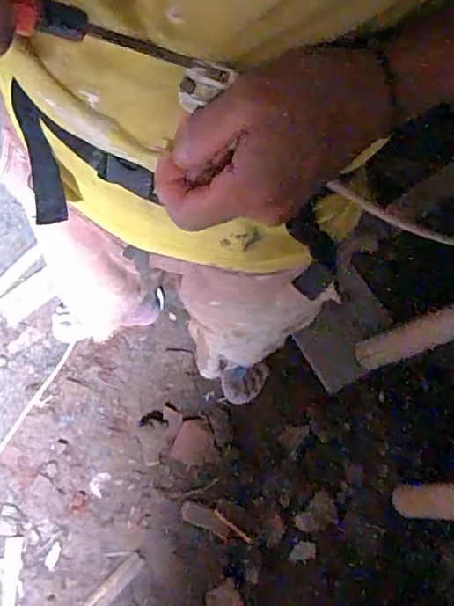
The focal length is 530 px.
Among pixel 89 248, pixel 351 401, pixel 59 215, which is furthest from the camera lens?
pixel 351 401

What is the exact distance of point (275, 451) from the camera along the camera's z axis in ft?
3.573

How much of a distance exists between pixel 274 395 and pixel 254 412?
2.16 inches

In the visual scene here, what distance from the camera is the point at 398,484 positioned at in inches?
41.18

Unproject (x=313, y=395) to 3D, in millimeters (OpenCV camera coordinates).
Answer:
(178, 189, 1125)

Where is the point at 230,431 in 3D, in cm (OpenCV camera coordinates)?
(0.5, 25.7, 109.0)

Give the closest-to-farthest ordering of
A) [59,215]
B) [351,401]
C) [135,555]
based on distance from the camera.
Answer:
[59,215]
[135,555]
[351,401]

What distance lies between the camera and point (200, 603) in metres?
0.978

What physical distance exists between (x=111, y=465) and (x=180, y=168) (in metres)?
0.892

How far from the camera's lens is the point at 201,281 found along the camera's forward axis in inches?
18.48

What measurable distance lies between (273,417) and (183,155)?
90.2 centimetres

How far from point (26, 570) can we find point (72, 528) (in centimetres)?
10.1

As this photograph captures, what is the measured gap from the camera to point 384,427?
1090 millimetres

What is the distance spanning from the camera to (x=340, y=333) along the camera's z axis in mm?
1146

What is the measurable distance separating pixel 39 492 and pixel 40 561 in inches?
4.55

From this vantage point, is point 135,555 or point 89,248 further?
point 135,555

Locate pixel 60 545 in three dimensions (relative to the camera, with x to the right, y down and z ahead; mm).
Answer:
(-309, 446, 1000)

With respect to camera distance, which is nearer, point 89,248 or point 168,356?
point 89,248

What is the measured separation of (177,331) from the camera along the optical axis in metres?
1.159

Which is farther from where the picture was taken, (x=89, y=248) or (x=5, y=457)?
(x=5, y=457)

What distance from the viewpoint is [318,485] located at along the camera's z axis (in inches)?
41.97

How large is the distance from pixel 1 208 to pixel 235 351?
2.825ft

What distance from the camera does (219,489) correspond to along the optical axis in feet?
3.456
